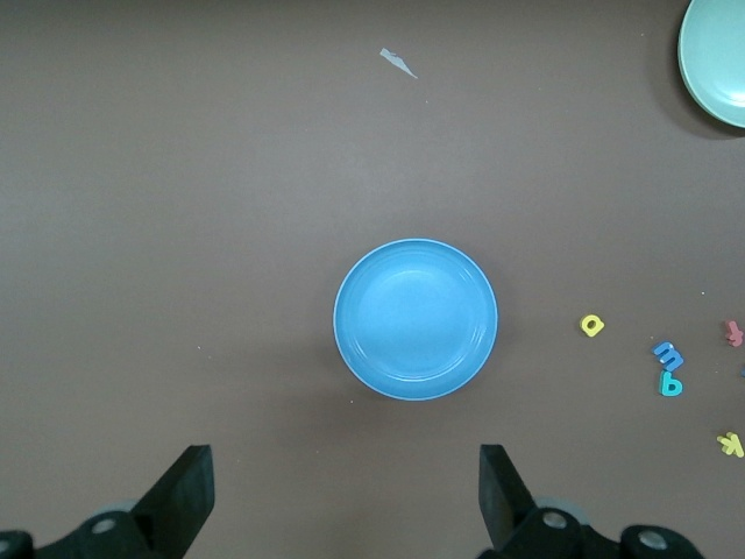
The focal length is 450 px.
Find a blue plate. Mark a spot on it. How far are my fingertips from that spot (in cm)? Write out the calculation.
Where the fingertips would meet: at (347, 455), depth ~ 16.4 cm
Blue plate: at (414, 311), depth ~ 55.8 cm
Forward = object depth - fingertip depth = 55.8 - 16.4 = 39.4 cm
Right of the fingertips ~ 5.8 cm
Down from the fingertips ~ -2.9 cm
Straight-line distance = sqrt(forward**2 + right**2 + down**2) = sqrt(39.4**2 + 5.8**2 + (-2.9)**2) = 39.9 cm
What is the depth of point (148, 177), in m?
0.551
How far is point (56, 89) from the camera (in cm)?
54.2
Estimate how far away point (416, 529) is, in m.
0.590
